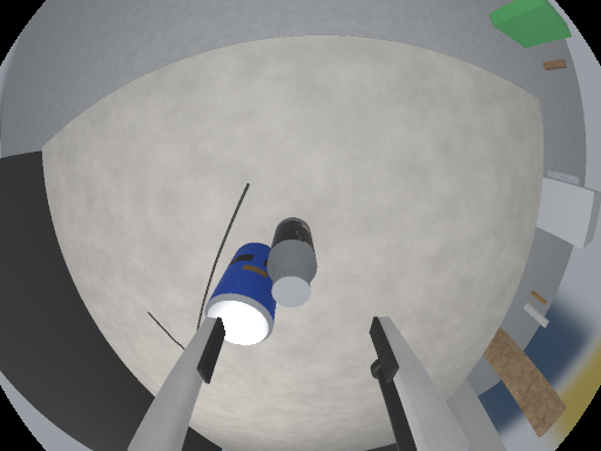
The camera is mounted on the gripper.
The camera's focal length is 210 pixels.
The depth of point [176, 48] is 72 centimeters.
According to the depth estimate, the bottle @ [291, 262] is 17 centimeters from the camera.
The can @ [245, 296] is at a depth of 17 centimeters.
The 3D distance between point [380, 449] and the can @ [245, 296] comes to 161 centimeters.
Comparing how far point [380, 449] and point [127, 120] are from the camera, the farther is point [380, 449].
